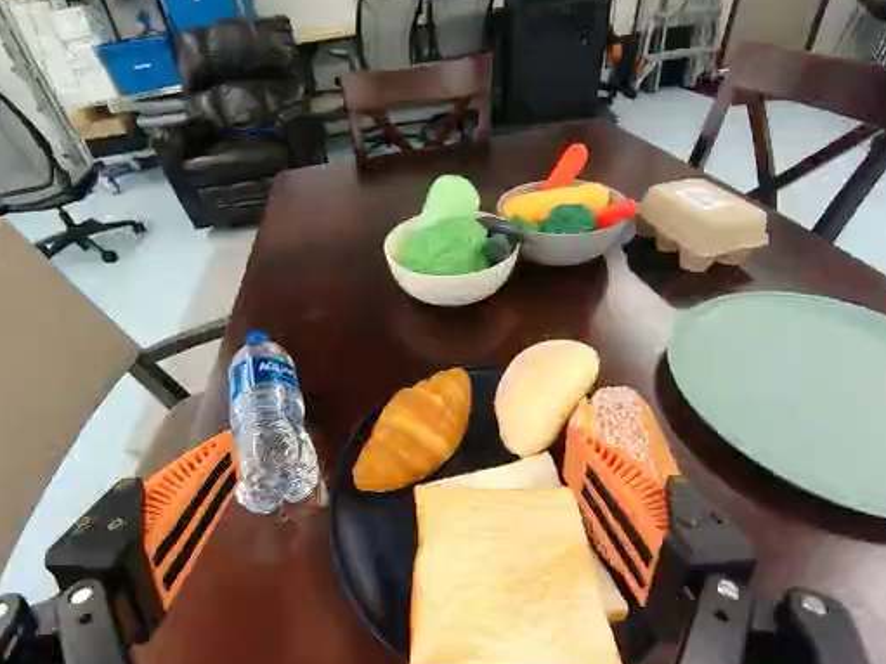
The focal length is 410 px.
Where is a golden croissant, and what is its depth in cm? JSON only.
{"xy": [416, 434], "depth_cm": 32.7}
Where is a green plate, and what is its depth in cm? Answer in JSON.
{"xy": [819, 387], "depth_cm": 35.7}
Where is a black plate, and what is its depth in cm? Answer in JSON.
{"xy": [371, 522], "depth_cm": 31.0}
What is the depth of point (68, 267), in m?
2.363
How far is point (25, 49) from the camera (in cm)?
305.5
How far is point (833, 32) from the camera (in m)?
3.531
